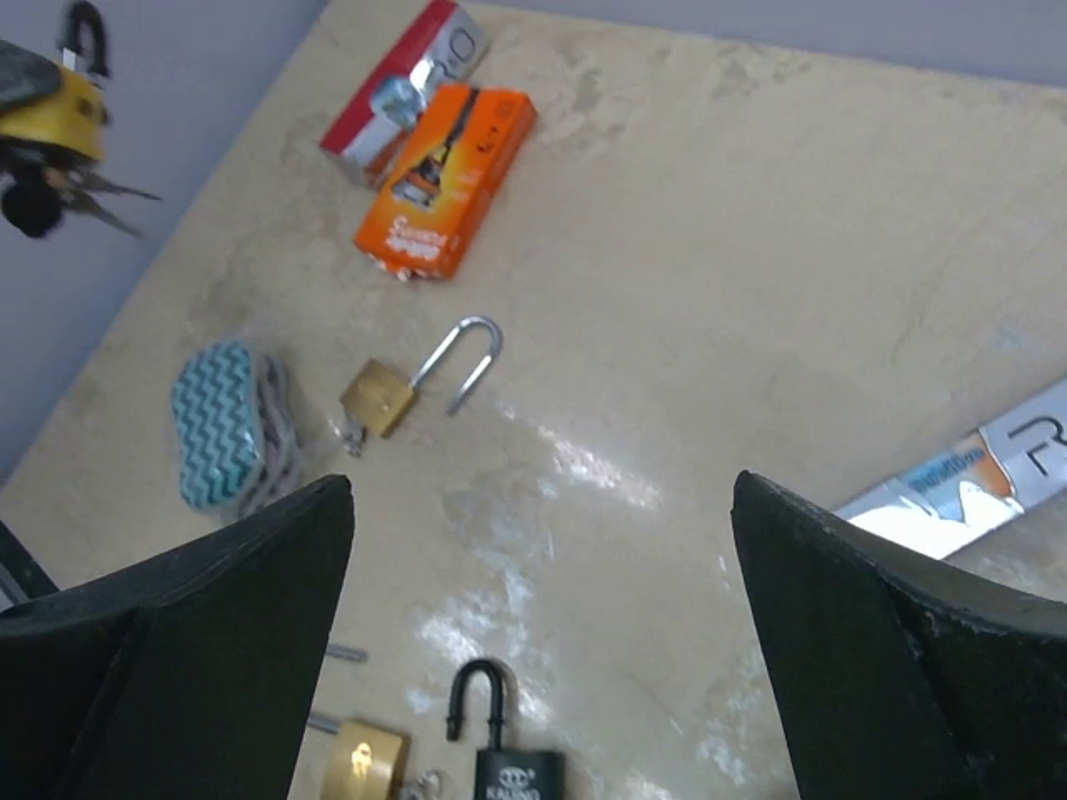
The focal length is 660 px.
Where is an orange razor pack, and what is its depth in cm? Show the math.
Position in the image: (420, 225)
Opposite edges: (394, 274), (492, 88)
Size in pixels = sqrt((492 - 394)**2 + (274 - 88)**2) = 210 px
Physical size ~ 18.8 cm
Depth = focal length * physical size / size in pixels = 660 * 18.8 / 210 = 59.1 cm
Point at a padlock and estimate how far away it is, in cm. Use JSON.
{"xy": [505, 774], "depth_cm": 38.4}
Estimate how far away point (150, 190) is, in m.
0.708
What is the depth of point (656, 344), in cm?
46.7
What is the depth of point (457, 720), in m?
0.426
